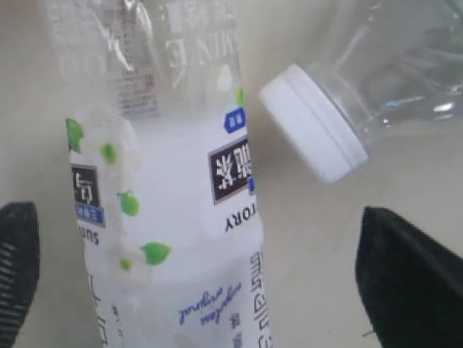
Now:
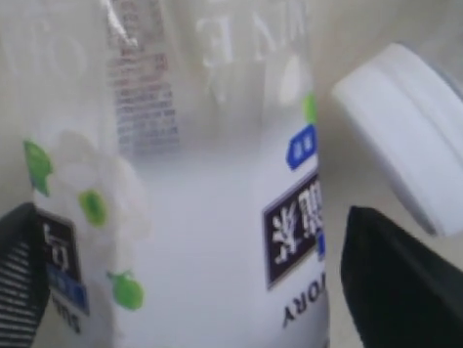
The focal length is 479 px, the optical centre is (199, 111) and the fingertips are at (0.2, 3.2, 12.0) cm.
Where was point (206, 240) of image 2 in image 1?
[175, 170]
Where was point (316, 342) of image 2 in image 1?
[250, 248]
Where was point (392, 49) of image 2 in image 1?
[290, 67]
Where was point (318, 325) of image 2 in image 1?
[251, 236]
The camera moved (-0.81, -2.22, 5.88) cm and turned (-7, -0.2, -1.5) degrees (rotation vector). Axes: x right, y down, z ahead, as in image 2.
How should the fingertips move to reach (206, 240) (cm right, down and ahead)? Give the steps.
Match in image 1: (175, 170)
Lens distortion: small
Corrected for the turn = (175, 170) rotated by (7, 0.2, 1.5) degrees = (176, 111)
Disparity in y = 111 − 240 = -129 px
Pixels from centre = 111 − 111 = 0 px
Depth = (focal length × move down − pixels from centre × move ahead) / disparity = (479 × (-2.22) − 0 × 5.88) / (-129) = (-1063.38 − 0) / (-129) = -1063.38 / (-129) = 8.2 cm
Right of the camera = (x − centre x) × depth / focal length = (206 − 199) × 8.2 / 479 = 0.1 cm
Down from the camera = (y − centre y) × depth / focal length = (240 − 111) × 8.2 / 479 = 2.2 cm
Offset = (right, down, depth) − fingertips = (0.1, 2.2, 8.2) − (0.2, 3.2, 12.0) = (-0.1, -1.0, -3.8) cm
Between the fingers? no
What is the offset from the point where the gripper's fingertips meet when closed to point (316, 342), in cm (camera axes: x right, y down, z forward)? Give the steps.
Match in image 1: (250, 248)
Lens distortion: small
Corrected for the turn = (250, 248) rotated by (7, 0.2, 1.5) degrees = (248, 188)
Disparity in y = 188 − 342 = -154 px
Pixels from centre = 188 − 111 = 77 px
Depth = (focal length × move down − pixels from centre × move ahead) / disparity = (479 × (-2.22) − 77 × 5.88) / (-154) = (-1063.38 − 452.76) / (-154) = -1516.14 / (-154) = 9.8 cm
Right of the camera = (x − centre x) × depth / focal length = (316 − 199) × 9.8 / 479 = 2.4 cm
Down from the camera = (y − centre y) × depth / focal length = (342 − 111) × 9.8 / 479 = 4.7 cm
Offset = (right, down, depth) − fingertips = (2.4, 4.7, 9.8) − (0.2, 3.2, 12.0) = (2.2, 1.5, -2.2) cm
Between the fingers? maybe
